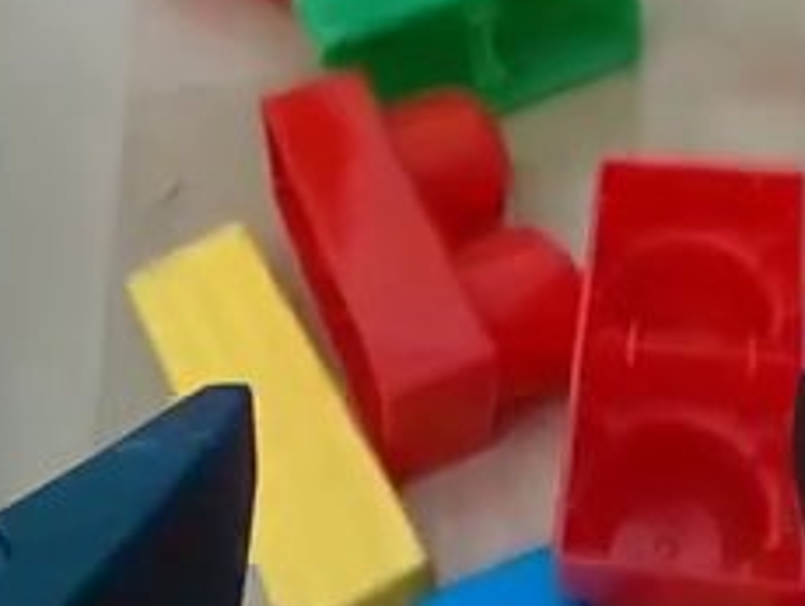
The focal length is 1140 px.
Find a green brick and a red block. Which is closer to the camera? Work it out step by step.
Green brick: pixel (491, 8), depth ≈ 20.8 cm
Red block: pixel (446, 288), depth ≈ 17.3 cm
Comparison: 17.3 < 20.8
Closer to the camera: red block
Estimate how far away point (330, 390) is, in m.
0.183
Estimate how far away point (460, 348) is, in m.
0.167
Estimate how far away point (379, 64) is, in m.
0.207
